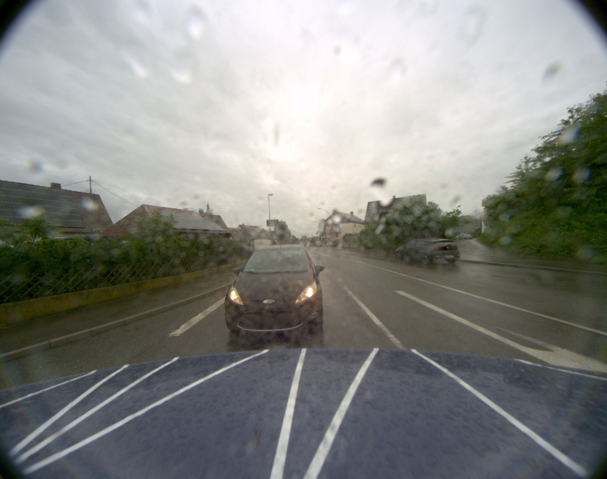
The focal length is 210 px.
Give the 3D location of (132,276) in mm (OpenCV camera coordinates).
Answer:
(-5438, 1091, 6730)

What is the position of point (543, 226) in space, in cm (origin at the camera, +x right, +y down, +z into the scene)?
(1494, -99, 1334)

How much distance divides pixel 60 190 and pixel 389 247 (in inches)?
1419

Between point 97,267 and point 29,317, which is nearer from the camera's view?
point 29,317

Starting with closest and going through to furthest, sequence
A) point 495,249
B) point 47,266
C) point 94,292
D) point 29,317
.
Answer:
point 29,317, point 47,266, point 94,292, point 495,249

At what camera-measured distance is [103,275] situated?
238 inches

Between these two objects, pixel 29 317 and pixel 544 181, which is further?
pixel 544 181

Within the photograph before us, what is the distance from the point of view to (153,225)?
1111 cm

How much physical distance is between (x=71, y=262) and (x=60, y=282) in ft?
1.90

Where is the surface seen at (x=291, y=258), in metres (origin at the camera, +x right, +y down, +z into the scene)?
(-0.30, 0.37, 4.83)

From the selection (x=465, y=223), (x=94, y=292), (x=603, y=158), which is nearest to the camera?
(x=94, y=292)

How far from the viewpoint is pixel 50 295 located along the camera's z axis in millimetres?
4962

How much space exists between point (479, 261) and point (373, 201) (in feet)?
110

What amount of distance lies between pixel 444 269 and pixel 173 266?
12137 millimetres

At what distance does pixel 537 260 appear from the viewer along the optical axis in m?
11.8

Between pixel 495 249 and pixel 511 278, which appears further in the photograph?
pixel 495 249

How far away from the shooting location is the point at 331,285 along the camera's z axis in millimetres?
7672

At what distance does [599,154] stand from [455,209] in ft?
106

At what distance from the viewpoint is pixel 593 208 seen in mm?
10556

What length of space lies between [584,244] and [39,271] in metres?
19.7

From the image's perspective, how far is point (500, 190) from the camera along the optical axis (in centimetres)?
2380

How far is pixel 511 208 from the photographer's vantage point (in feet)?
72.1

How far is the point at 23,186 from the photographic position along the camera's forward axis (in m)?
20.4
